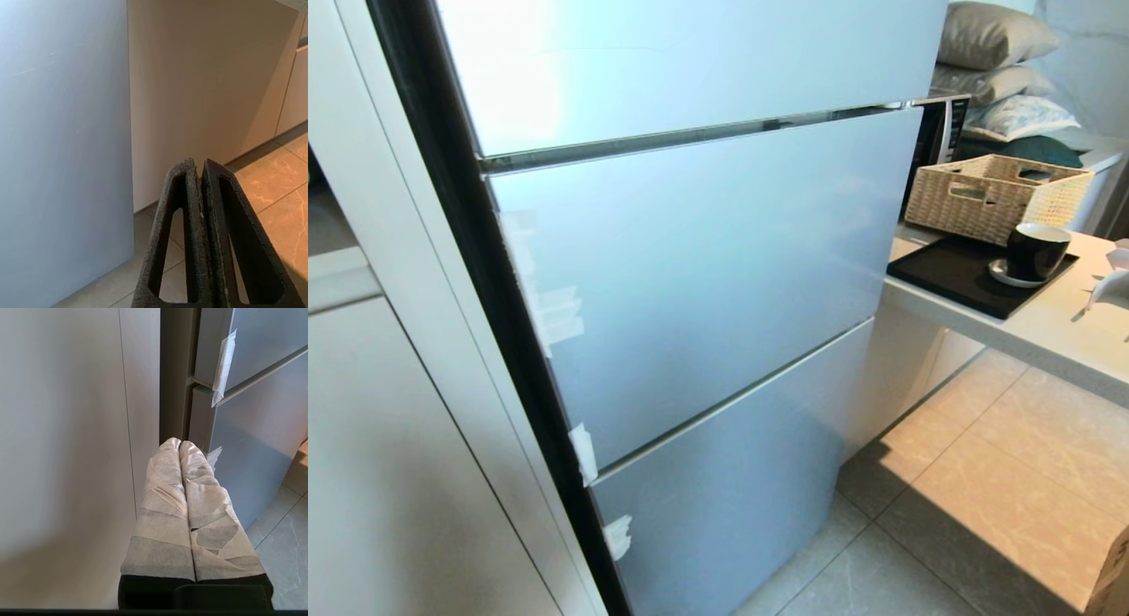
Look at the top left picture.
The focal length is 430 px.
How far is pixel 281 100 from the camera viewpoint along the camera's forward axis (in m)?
1.360

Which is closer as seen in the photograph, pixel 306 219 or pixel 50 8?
pixel 50 8

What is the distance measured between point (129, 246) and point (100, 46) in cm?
57.7

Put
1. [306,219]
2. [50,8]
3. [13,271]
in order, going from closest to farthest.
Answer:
[50,8], [13,271], [306,219]

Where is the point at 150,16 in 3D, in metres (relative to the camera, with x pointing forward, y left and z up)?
(0.864, 0.009, 0.269)

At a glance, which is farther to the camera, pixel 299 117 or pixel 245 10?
pixel 299 117

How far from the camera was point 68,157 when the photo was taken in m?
0.826

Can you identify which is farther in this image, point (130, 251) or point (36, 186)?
point (130, 251)

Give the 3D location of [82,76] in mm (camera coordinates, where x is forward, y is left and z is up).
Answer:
(751, 124, 133)

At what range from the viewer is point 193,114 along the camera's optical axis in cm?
112.3

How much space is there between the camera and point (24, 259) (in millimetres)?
903

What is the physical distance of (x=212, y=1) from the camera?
95.2cm

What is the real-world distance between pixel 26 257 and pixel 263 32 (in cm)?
79.5

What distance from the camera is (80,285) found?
3.579 ft

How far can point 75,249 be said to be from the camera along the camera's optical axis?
99.3 cm

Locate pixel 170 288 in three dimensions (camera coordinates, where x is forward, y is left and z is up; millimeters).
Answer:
(1124, -41, -357)

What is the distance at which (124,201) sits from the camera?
3.310 feet

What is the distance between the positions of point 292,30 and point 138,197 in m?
0.623

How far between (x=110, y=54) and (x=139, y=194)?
50.4cm

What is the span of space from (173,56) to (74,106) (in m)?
0.297

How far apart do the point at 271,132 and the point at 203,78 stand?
46.8 cm

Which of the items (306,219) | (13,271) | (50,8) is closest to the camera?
(50,8)

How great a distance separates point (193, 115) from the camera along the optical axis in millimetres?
1127
